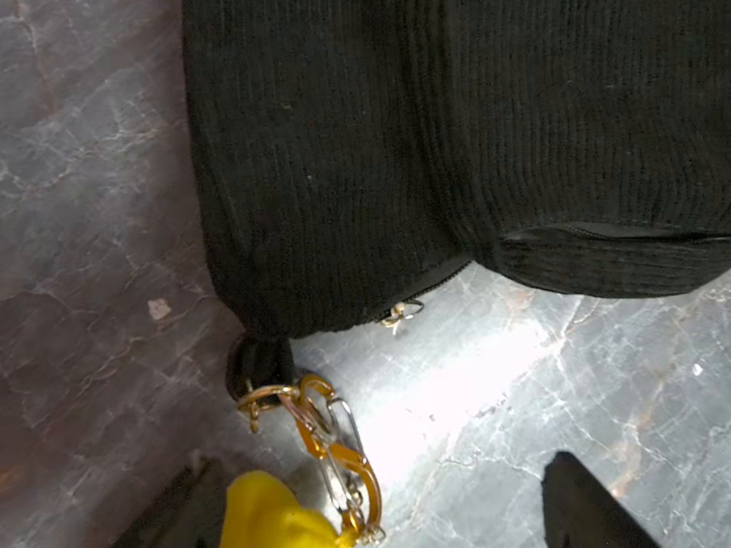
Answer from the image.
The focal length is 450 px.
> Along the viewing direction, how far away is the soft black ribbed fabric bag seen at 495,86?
Looks like 15.7 centimetres.
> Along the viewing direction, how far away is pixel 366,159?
Looks like 13.9 centimetres.
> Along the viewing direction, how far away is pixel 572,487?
Looks like 8.6 centimetres.
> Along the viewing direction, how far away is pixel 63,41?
Looks like 15.1 centimetres.
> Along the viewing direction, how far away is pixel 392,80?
Looks like 14.0 centimetres.
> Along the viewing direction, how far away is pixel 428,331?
Looks like 18.4 centimetres.
